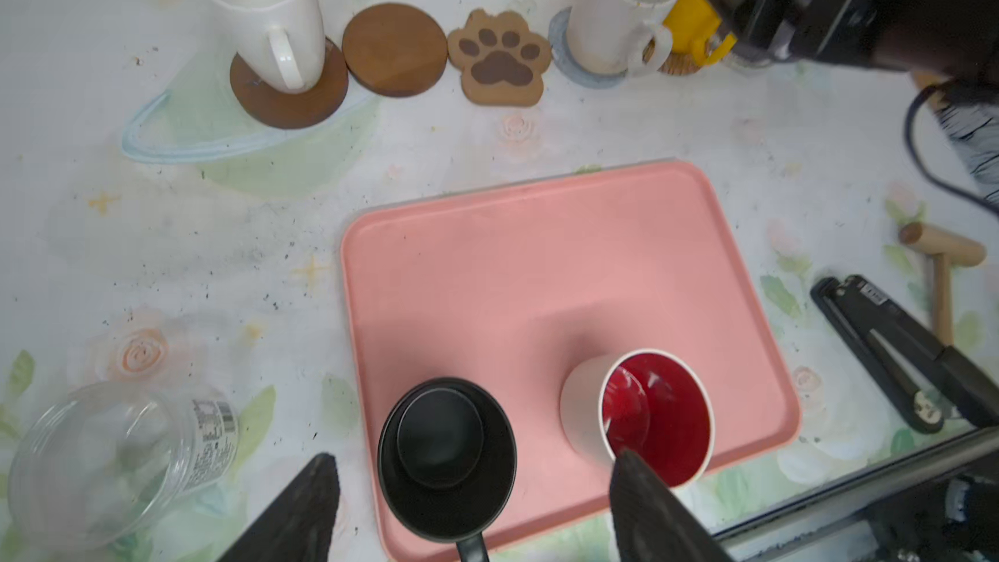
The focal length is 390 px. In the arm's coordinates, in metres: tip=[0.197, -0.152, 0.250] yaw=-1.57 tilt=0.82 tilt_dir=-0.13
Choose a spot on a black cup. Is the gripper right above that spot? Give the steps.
Black cup: at (446, 440)
Going straight down, the gripper lands at: (433, 431)
Offset right in the picture ~ 0.010 m
Offset up in the picture ~ -0.006 m
Picture right, in the arm's axes = (cos(yaw), sin(yaw)) = (cos(-1.57), sin(-1.57)) = (0.001, -1.000)
Picture up, in the arm's axes = (-sin(yaw), cos(yaw)) = (1.000, 0.001)
Move = offset right * picture right + offset up * picture up = 0.010 * (0.001, -1.000) + (-0.006) * (1.000, 0.001) = (-0.006, -0.010) m
New position = tip + move = (0.197, -0.152) + (-0.006, -0.010) = (0.191, -0.162) m
Distance to move = sqrt((-0.006)**2 + (-0.010)**2) = 0.012 m
Lined up (within 0.02 m)? 0.012 < 0.02, so yes
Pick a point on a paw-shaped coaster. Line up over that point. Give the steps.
Paw-shaped coaster: at (499, 54)
Going straight down, the gripper lands at: (433, 431)
Offset right in the picture ~ 0.063 m
Offset up in the picture ~ 0.362 m
Picture right, in the arm's axes = (cos(yaw), sin(yaw)) = (cos(-1.57), sin(-1.57)) = (0.001, -1.000)
Picture up, in the arm's axes = (-sin(yaw), cos(yaw)) = (1.000, 0.001)
Move = offset right * picture right + offset up * picture up = 0.063 * (0.001, -1.000) + 0.362 * (1.000, 0.001) = (0.362, -0.063) m
New position = tip + move = (0.197, -0.152) + (0.362, -0.063) = (0.559, -0.215) m
Distance to move = sqrt(0.362**2 + (-0.063)**2) = 0.367 m
Lined up before the move (within 0.02 m)? 0.367 >= 0.02, so no
